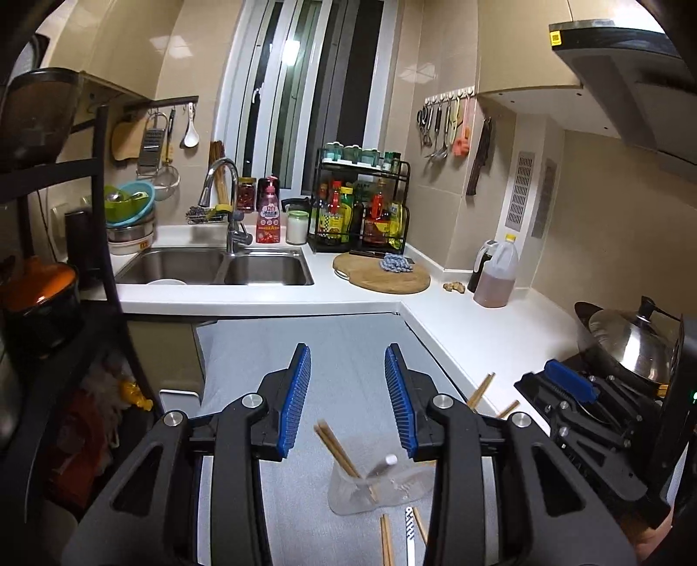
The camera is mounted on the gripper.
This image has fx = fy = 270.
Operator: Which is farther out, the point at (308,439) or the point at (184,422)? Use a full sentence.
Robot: Of the point at (308,439) and the point at (184,422), the camera is farther from the point at (308,439).
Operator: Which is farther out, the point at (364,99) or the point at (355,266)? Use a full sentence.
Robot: Of the point at (364,99) and the point at (355,266), the camera is farther from the point at (364,99).
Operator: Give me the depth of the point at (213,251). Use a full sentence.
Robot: The point at (213,251) lies at roughly 38.5 inches from the camera.
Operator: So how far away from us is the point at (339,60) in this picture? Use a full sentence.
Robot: From the lens, the point at (339,60) is about 37.7 inches away.
